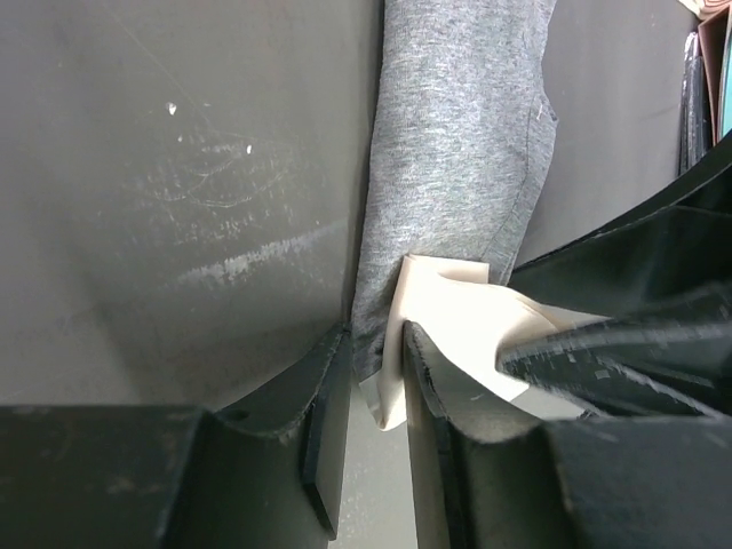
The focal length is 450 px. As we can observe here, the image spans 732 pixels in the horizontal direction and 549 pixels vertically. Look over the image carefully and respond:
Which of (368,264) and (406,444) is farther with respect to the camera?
(406,444)

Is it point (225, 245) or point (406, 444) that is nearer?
point (225, 245)

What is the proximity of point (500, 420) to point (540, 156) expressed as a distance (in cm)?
14.3

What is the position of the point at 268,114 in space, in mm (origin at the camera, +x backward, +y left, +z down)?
(-123, 29, -44)

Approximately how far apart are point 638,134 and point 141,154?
0.305 meters

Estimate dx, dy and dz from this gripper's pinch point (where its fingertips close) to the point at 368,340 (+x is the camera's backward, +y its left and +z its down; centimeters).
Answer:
(-0.3, 0.2, 0.3)

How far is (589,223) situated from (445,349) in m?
0.158

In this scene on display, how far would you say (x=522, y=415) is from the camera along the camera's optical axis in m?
0.073

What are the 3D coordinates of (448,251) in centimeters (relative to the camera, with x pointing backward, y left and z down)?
(-16.2, -2.8, -0.9)

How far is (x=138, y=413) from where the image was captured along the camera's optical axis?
3.5 cm

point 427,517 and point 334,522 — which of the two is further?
point 334,522

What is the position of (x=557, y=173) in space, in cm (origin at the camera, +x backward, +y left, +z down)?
(-23.1, -9.6, -5.3)

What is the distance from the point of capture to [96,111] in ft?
0.317

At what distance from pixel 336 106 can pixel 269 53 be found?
0.083ft

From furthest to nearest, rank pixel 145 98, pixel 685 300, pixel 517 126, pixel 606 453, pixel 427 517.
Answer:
pixel 517 126 > pixel 685 300 > pixel 145 98 > pixel 427 517 > pixel 606 453

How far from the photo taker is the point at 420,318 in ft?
0.499

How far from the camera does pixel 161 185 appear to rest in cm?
10.8

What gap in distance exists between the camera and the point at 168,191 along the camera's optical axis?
109mm

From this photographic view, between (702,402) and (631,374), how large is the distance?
0.071ft

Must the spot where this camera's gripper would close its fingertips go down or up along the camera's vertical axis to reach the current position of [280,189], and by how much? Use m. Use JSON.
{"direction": "up", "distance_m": 0.044}

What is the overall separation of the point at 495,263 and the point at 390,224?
0.058 m

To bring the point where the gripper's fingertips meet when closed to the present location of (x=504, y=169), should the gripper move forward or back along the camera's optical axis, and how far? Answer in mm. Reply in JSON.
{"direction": "forward", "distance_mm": 21}

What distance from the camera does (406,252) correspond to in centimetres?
15.0

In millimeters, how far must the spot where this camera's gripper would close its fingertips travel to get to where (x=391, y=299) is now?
13

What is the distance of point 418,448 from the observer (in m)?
0.095

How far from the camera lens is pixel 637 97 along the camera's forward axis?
0.283 metres

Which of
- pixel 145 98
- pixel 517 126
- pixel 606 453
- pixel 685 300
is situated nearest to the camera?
pixel 606 453
